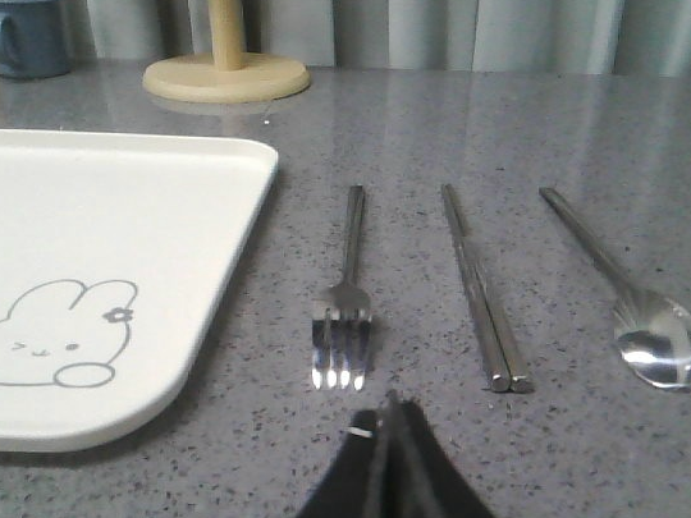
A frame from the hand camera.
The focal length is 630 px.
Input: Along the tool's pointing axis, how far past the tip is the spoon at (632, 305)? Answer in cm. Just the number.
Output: 15.9
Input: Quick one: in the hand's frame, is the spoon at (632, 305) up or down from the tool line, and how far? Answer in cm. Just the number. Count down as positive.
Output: 3.5
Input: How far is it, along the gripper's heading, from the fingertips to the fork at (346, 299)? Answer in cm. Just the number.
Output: 14.3
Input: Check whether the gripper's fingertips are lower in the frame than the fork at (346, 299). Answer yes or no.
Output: Yes.
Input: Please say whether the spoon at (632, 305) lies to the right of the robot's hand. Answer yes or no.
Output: Yes.
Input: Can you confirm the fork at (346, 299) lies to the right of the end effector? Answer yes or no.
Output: No.
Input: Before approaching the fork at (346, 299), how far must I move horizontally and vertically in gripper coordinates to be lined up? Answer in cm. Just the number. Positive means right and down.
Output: [-1.8, 2.7]
